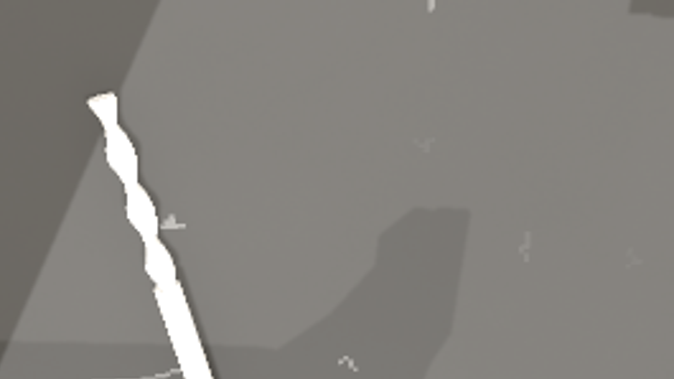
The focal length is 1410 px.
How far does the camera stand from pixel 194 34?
0.173 m

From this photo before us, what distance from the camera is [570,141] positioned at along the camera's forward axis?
0.187 metres

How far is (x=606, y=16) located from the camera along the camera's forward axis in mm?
178

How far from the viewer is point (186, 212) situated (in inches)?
7.35

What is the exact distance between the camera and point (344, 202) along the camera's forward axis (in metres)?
0.188

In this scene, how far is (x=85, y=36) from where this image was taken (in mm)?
171

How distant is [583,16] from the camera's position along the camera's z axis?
177 millimetres

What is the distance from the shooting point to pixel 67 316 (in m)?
0.194
